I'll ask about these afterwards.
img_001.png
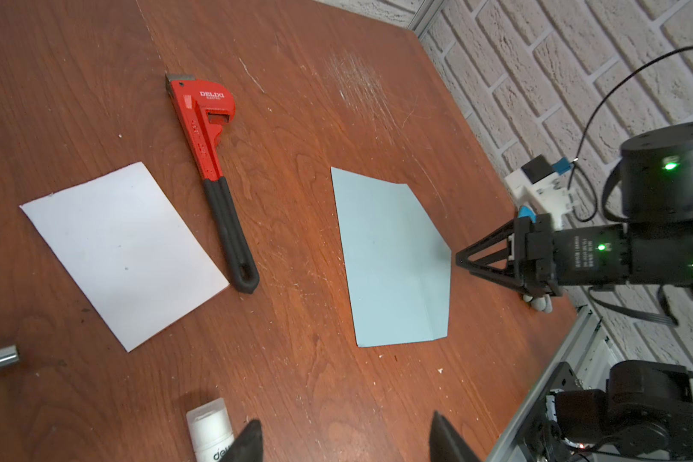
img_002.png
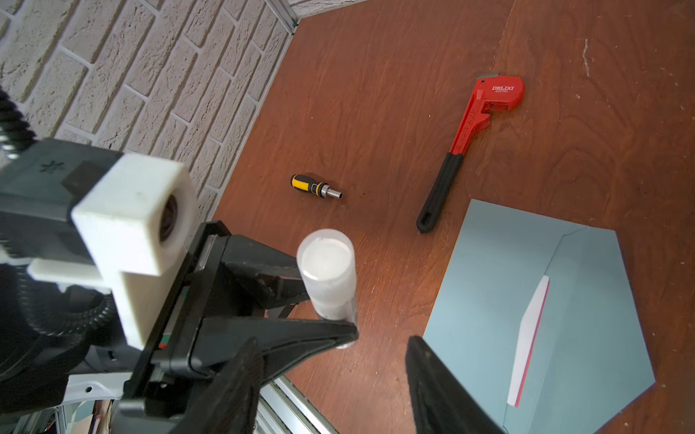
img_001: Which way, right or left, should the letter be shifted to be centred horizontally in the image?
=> right
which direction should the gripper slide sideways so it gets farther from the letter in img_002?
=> left
